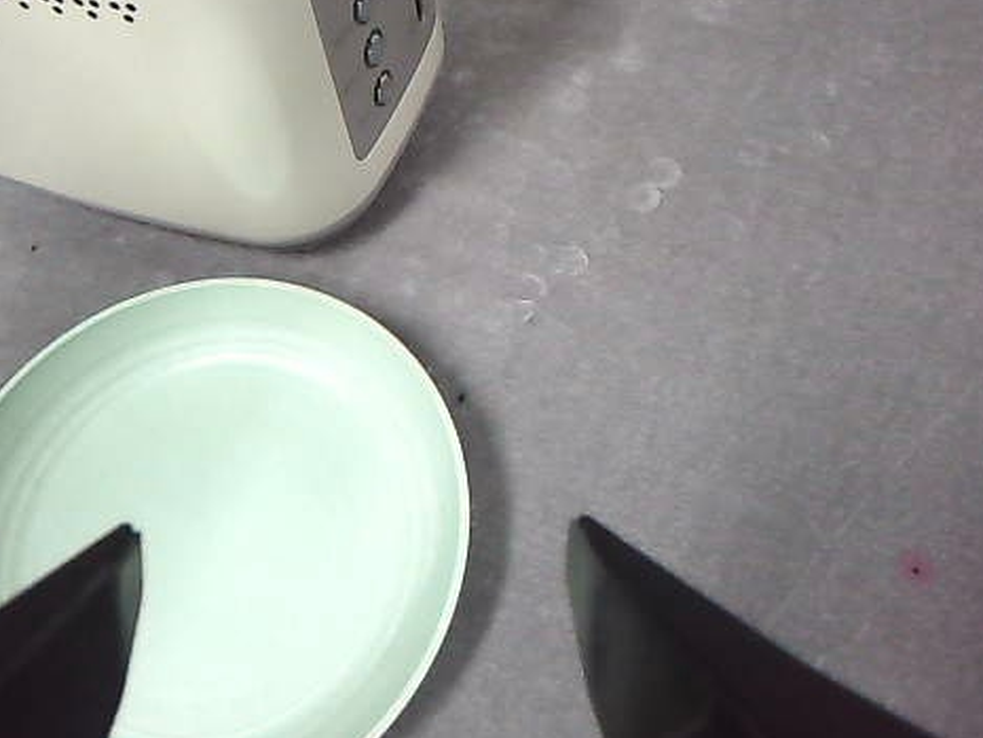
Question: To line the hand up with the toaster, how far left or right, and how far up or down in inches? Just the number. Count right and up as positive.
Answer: -2.3, +2.1

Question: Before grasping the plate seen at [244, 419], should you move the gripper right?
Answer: no

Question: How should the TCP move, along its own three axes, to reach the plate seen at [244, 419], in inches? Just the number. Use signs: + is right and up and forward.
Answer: -1.7, -4.0, +9.3

